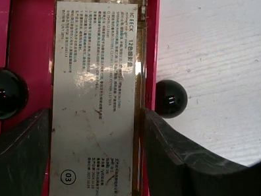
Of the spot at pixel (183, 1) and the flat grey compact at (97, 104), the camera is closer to the flat grey compact at (97, 104).
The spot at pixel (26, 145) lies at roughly 10.0cm from the camera.
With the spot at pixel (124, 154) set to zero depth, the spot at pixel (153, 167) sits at -2.5cm.
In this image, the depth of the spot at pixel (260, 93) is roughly 23.0cm.
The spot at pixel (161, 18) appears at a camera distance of 23.1cm.
